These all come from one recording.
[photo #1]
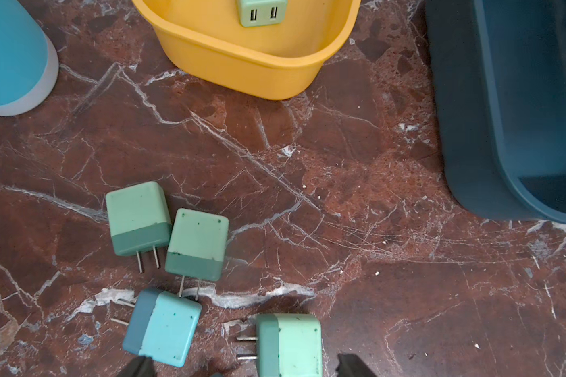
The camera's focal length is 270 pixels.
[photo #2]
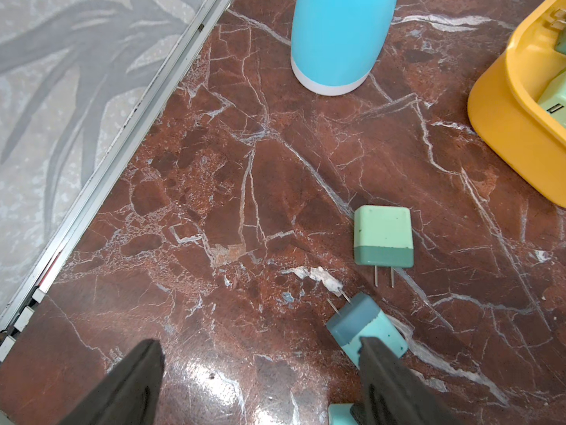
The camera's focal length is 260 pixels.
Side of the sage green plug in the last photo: right.
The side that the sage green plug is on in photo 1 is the left.
